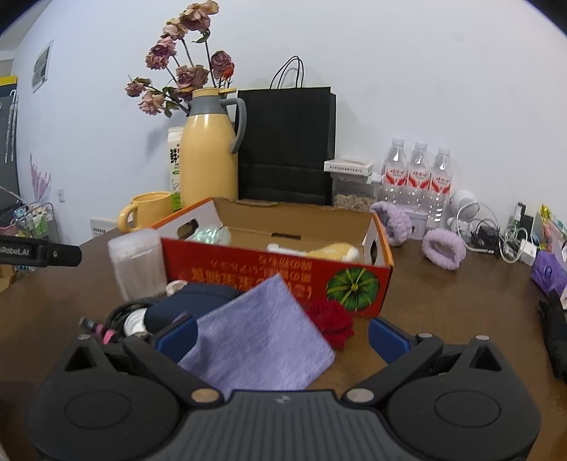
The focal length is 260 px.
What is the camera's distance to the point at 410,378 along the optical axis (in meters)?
0.064

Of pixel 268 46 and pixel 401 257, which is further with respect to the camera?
pixel 268 46

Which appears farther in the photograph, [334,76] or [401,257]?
[334,76]

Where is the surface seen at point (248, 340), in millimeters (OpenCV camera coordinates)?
(-28, 66, 199)

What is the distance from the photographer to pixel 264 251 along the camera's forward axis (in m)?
0.286

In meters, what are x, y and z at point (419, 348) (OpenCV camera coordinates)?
(0.046, 0.031, 0.077)

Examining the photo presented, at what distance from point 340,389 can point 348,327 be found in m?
0.069

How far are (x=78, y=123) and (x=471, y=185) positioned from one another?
1.701 meters

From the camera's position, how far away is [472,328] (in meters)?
0.269

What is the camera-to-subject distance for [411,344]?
91 millimetres

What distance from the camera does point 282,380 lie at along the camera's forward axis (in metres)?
0.200

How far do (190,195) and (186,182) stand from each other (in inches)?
1.23

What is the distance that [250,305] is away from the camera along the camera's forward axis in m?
0.209

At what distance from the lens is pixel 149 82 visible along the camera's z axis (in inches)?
22.94

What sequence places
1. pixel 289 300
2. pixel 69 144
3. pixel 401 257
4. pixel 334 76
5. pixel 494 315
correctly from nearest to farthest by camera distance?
1. pixel 289 300
2. pixel 494 315
3. pixel 401 257
4. pixel 334 76
5. pixel 69 144

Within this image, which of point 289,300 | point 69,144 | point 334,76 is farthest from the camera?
point 69,144

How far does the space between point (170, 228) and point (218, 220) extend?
151 millimetres

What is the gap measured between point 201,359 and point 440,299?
1.082 ft

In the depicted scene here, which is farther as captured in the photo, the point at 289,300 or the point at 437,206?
the point at 437,206

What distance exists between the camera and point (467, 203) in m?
0.528

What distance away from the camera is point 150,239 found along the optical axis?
0.940ft

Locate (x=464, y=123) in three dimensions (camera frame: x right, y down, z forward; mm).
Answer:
(475, -348, 509)

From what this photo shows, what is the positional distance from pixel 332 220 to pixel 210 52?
68.5cm
